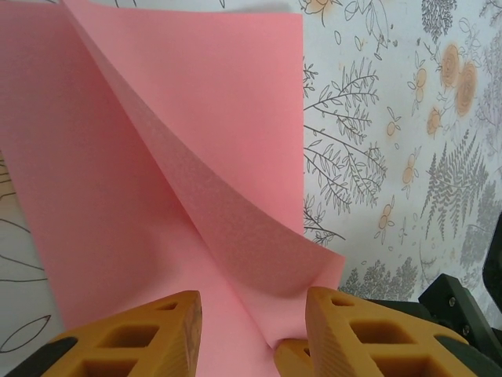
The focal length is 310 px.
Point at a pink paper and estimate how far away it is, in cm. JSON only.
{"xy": [115, 255], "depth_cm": 9.2}
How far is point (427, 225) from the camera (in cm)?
24.5
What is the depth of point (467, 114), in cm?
24.9
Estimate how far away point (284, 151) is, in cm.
12.6
